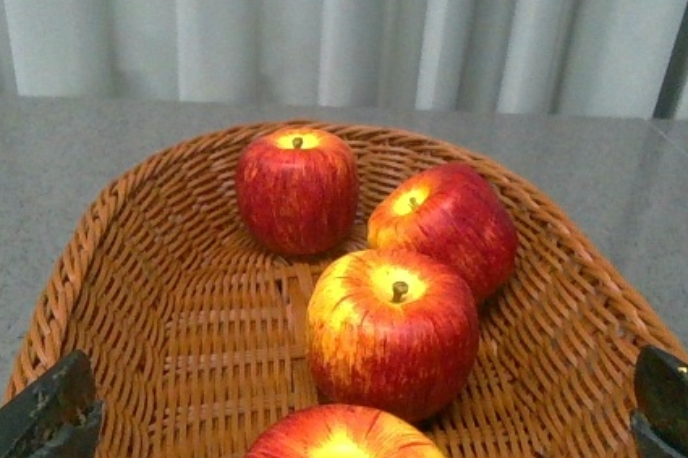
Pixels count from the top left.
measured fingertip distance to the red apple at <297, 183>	0.242 m
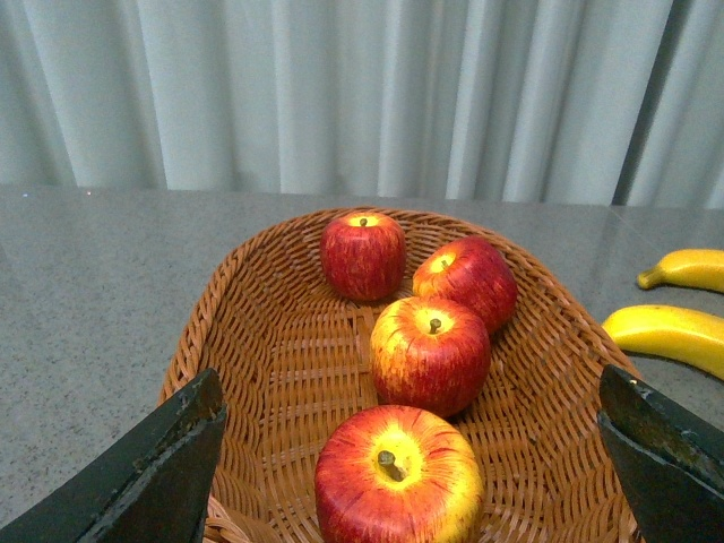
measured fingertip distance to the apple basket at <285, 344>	0.243 m
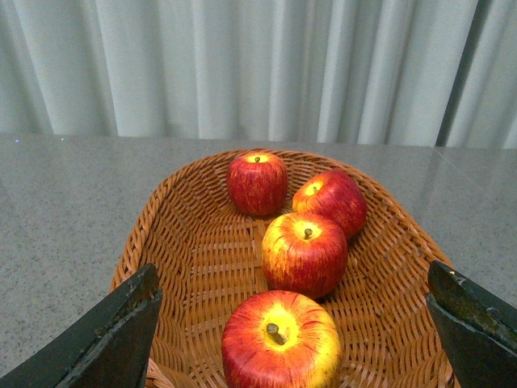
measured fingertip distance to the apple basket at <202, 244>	0.247 m
